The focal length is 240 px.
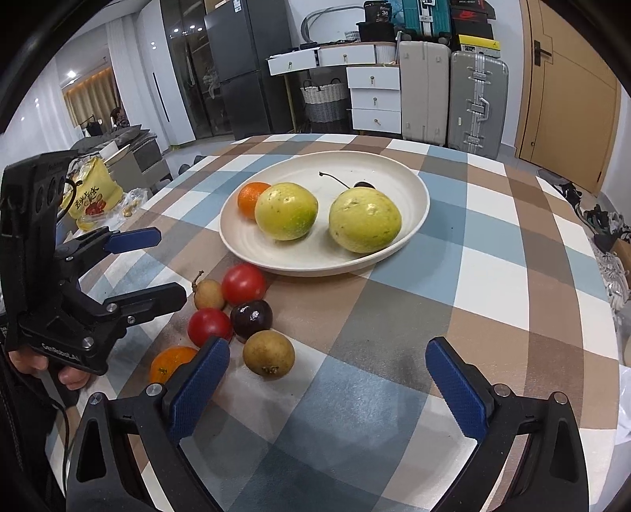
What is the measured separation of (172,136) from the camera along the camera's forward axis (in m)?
2.470

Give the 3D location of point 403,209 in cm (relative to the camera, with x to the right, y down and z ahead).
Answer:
(7.2, -6.1, 21.6)

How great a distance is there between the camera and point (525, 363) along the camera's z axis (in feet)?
0.369

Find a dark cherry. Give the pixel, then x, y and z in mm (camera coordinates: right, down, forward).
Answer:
(251, 319), at (-46, 28, 141)

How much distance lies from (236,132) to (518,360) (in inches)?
99.29

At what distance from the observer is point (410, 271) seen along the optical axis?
0.581 ft

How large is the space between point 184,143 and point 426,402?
11.822 feet

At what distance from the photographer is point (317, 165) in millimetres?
282

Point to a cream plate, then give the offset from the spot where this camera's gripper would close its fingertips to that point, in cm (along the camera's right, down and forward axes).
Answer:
(398, 173), offset (7.6, -14.4, 10.9)

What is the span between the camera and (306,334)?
6.05 inches

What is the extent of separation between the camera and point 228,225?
213 mm

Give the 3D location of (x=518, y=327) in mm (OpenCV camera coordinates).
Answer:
(137, 39, 131)

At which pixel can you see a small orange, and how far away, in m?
[170, 362], 0.111 m

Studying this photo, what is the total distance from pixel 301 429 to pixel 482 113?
1565mm

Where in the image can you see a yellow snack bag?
[93,195]

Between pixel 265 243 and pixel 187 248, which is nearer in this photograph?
pixel 265 243

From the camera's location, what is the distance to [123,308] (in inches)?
3.85

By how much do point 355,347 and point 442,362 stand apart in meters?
0.061

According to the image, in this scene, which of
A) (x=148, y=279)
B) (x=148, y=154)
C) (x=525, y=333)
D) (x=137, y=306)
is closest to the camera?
(x=137, y=306)

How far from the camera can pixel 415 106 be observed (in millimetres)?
1157

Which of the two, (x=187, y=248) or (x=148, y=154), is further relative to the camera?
(x=148, y=154)
